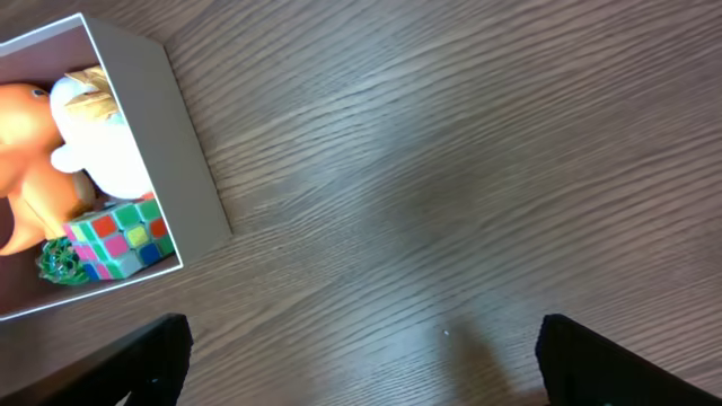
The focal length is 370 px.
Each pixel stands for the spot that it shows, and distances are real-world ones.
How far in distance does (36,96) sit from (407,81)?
0.323m

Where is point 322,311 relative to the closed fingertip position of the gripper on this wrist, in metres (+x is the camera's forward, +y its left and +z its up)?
(0.279, 0.036, -0.078)

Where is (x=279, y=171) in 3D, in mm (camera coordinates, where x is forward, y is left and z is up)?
(352, 75, 28)

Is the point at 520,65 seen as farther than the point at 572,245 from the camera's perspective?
No

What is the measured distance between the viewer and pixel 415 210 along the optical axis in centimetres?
34.6

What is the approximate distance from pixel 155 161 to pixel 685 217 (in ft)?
1.486

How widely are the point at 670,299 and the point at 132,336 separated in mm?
434

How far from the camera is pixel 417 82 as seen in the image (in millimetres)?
325

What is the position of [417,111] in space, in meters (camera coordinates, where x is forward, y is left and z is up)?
(0.329, -0.054, 0.081)

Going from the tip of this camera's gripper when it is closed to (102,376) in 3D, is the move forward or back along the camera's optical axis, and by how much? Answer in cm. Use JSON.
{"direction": "back", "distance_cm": 2.8}

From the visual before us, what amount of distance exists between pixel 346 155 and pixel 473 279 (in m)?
0.170

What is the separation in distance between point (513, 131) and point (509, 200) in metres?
0.062

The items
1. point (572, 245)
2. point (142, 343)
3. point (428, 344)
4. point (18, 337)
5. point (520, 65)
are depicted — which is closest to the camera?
point (142, 343)

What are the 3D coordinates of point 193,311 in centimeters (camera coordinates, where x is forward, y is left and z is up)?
(38.8, 17.5, -11.8)

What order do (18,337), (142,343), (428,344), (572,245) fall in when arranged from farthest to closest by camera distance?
1. (18,337)
2. (428,344)
3. (572,245)
4. (142,343)

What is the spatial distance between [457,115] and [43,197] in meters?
0.368

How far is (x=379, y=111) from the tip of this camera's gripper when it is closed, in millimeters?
266

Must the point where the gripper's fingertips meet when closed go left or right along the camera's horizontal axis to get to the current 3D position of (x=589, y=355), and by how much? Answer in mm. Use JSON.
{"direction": "right", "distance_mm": 46}

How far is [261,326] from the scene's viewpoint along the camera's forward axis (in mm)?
383

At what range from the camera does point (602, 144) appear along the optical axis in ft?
1.051

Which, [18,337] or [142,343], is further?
[18,337]

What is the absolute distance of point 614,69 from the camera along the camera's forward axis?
0.308 m

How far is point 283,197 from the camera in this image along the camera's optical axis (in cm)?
35.6

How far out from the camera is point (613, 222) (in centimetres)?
33.1

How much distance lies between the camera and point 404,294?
0.362m

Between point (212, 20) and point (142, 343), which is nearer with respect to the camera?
point (142, 343)

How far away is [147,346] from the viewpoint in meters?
0.079
